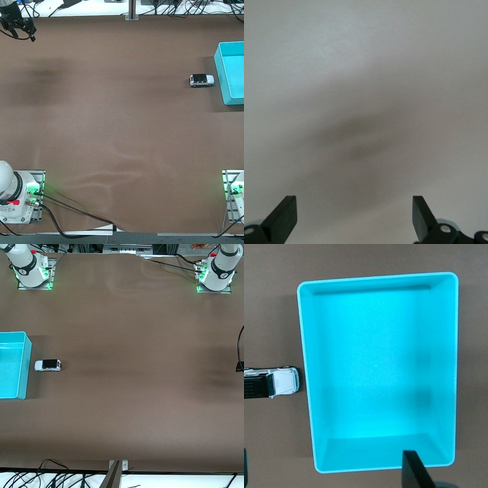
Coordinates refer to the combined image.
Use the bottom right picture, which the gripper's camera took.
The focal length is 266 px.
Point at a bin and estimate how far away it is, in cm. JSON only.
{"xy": [380, 372], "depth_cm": 45.9}
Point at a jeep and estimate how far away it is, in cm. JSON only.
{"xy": [264, 384], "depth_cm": 40.8}
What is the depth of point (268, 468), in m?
0.492
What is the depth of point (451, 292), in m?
0.351
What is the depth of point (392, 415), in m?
0.474
